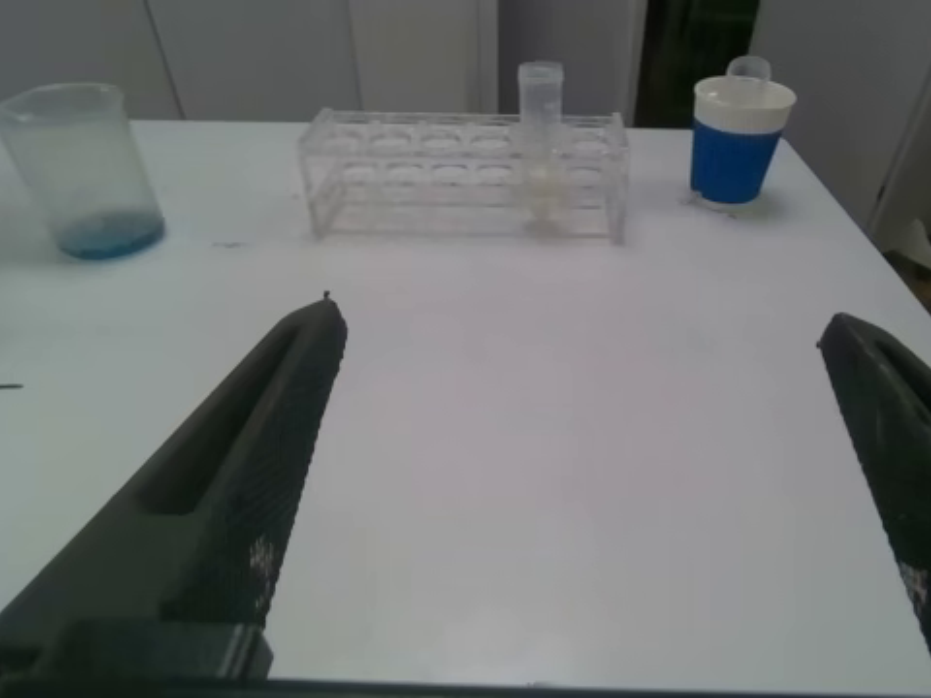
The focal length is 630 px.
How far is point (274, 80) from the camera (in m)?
1.338
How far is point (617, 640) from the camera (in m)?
0.250
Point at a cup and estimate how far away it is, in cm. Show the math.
Pixel: (743, 105)
Edge pixels: (704, 198), (758, 59)
Apparent span = sqrt((758 - 704)^2 + (198 - 59)^2) = 149 px
Physical span ≈ 11.4 cm
Distance = focal length * physical span / apparent span = 630 * 11.4 / 149 = 48.2 cm
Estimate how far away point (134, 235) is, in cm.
45.9
